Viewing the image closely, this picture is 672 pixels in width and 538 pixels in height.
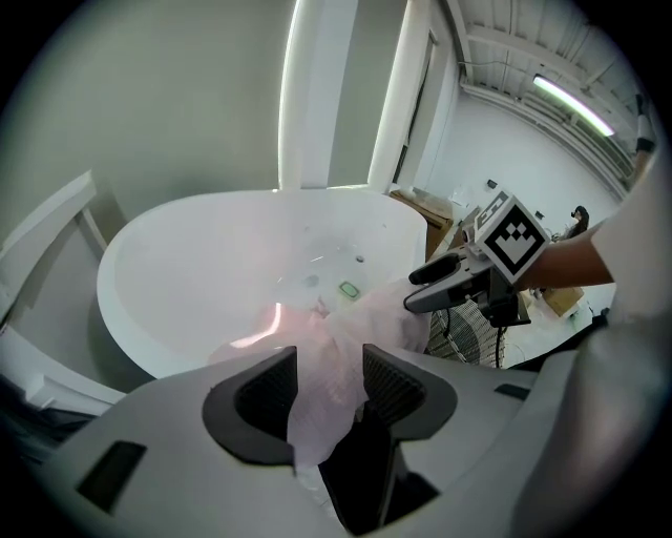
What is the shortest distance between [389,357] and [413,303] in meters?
0.14

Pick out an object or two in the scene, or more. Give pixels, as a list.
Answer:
- cloth (336,358)

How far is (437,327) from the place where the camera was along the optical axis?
0.45 m

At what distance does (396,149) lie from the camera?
44.50 inches

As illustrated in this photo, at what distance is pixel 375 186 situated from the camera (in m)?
1.42

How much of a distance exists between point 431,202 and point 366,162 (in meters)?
0.66

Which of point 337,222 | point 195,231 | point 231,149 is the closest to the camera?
point 195,231

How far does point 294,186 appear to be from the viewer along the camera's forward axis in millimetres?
775

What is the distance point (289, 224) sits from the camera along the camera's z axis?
751 mm

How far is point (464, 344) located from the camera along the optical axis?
589mm

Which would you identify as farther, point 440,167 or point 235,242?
point 440,167

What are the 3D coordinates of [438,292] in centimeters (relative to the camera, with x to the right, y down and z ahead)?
(13.1, 2.7, 17.3)

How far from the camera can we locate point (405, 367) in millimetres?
62

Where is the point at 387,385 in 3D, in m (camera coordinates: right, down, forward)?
(0.029, 0.060, 0.069)

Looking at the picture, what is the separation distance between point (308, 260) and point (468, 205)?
312.8cm

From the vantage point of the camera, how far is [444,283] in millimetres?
174

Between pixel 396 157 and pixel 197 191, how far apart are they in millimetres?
1490

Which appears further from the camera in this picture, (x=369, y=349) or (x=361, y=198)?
(x=361, y=198)
